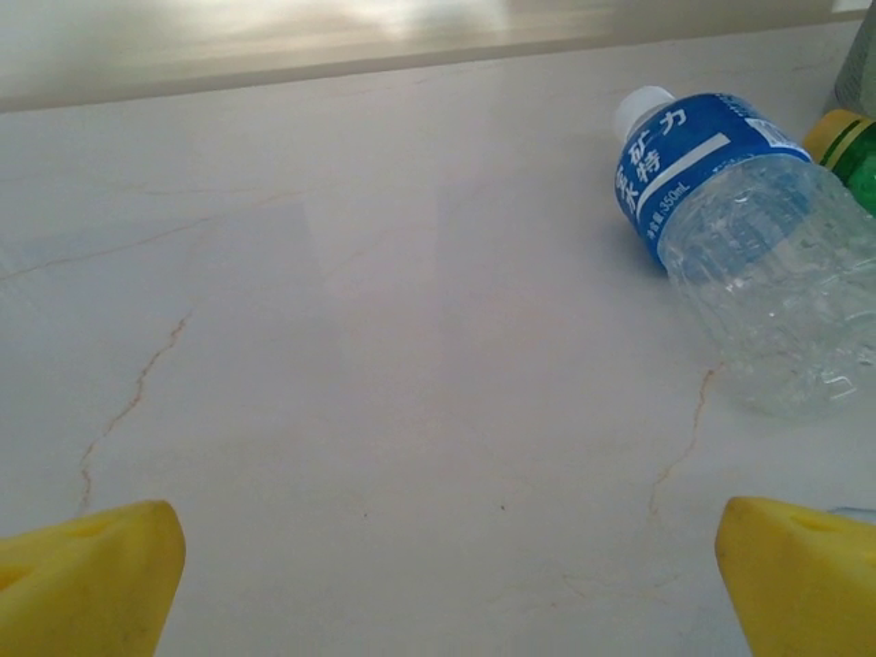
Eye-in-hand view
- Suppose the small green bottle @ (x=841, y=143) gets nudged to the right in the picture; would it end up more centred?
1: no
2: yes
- 1: no
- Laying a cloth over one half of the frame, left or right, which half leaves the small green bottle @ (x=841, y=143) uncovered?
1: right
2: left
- 2: left
